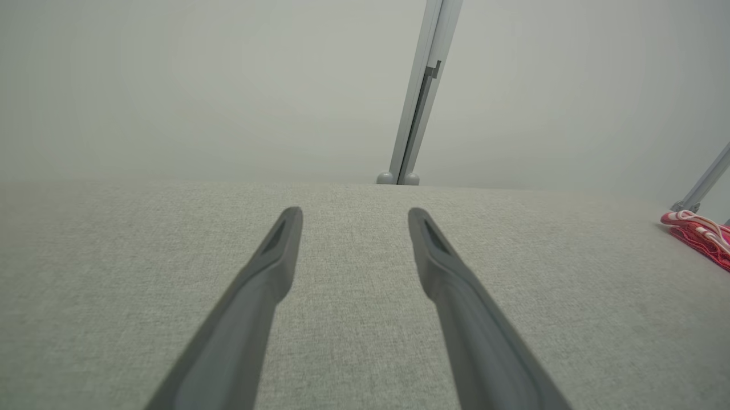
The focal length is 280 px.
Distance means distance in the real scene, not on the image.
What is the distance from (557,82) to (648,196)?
613mm

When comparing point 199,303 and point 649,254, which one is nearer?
point 199,303

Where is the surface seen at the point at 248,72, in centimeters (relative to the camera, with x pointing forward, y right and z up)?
(51.1, -21.1, 23.4)

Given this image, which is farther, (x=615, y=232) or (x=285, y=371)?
(x=615, y=232)

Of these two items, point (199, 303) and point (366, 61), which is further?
point (366, 61)

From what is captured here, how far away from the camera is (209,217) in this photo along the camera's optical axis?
262 mm

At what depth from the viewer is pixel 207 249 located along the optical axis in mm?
226

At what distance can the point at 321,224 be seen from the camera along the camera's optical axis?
0.274m

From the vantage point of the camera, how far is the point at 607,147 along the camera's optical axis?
2.444ft

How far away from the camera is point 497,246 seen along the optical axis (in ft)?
0.905

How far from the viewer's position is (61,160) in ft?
1.754

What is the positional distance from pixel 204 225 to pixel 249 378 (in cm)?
22.4

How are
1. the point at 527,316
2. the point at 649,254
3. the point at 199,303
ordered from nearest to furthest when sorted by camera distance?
the point at 199,303 < the point at 527,316 < the point at 649,254

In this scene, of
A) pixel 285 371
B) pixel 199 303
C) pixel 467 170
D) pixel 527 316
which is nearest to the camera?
pixel 285 371

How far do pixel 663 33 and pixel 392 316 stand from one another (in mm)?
906

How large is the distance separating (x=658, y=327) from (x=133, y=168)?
824 millimetres

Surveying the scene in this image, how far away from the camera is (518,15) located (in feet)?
1.749

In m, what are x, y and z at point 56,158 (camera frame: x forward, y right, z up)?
(0.530, -0.618, 0.080)

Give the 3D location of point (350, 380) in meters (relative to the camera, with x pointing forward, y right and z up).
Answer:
(0.154, -0.007, -0.103)

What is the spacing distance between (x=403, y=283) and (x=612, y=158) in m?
0.894

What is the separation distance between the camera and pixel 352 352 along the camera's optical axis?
0.167m

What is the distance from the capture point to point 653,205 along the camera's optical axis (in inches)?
18.35

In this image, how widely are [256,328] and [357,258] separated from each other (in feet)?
0.565
